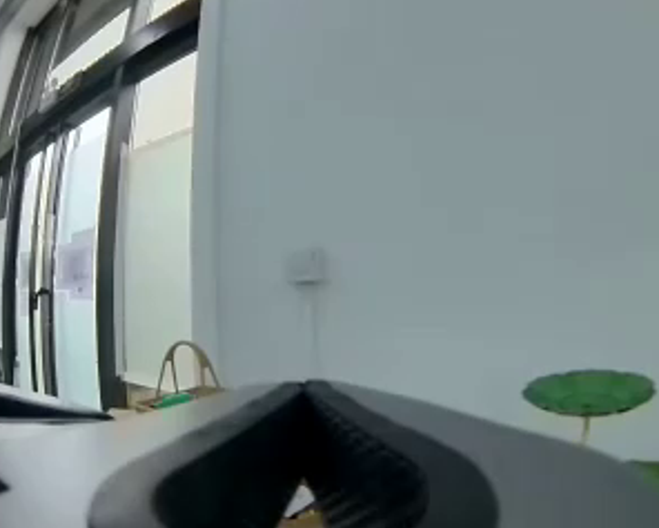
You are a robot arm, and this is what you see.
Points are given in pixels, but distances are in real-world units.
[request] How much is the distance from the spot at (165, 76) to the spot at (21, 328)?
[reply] 226.8 centimeters
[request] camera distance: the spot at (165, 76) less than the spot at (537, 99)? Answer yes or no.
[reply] no
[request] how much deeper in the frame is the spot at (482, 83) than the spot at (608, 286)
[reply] 9.3 centimeters
